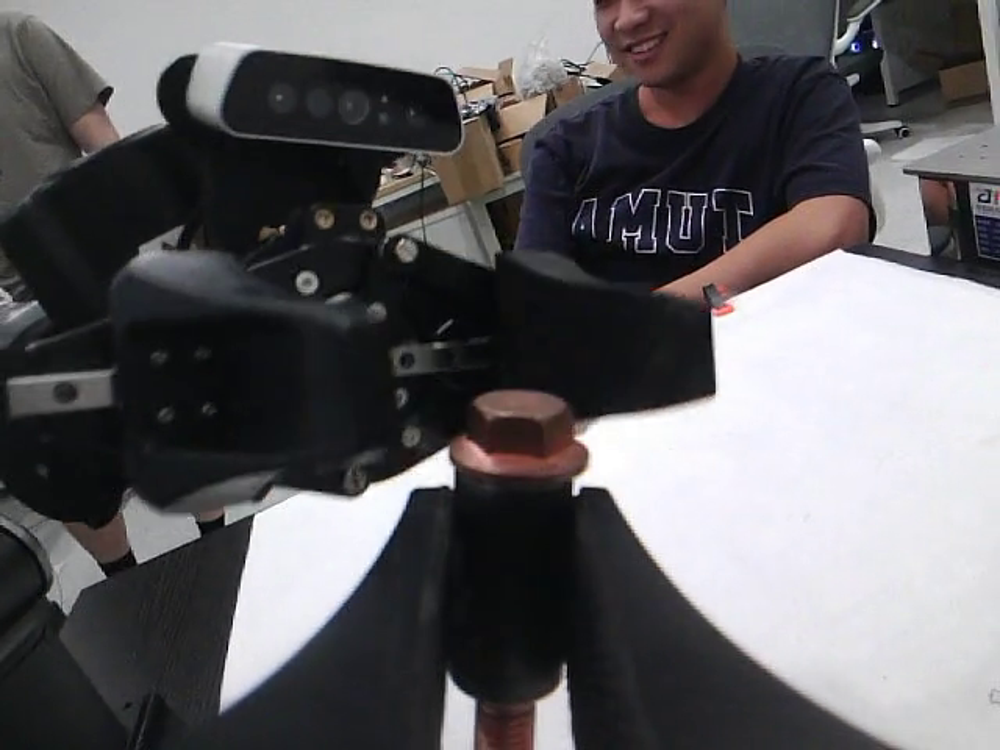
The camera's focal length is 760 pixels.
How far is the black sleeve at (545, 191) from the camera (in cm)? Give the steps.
True size ≈ 6.9 cm
Edges: (525, 190), (572, 194)
Size in pixels = √((572 - 525)² + (194 - 190)²) = 47 px
Depth = focal length · true size / size in pixels = 760 · 6.9 / 47 = 111.6 cm
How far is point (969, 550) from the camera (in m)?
0.366
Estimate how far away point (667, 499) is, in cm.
48.3
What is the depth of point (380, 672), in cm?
7.2
